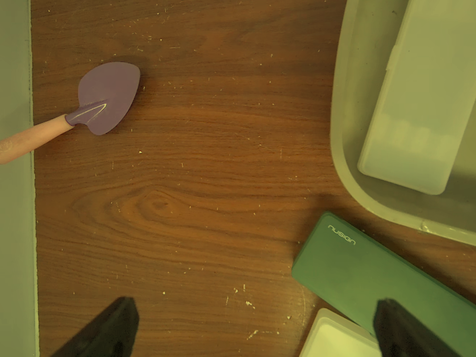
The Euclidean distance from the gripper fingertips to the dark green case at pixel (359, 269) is 0.164 meters.
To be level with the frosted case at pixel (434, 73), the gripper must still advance 0.148 meters.
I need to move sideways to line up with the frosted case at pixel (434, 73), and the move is 0.149 meters to the right.
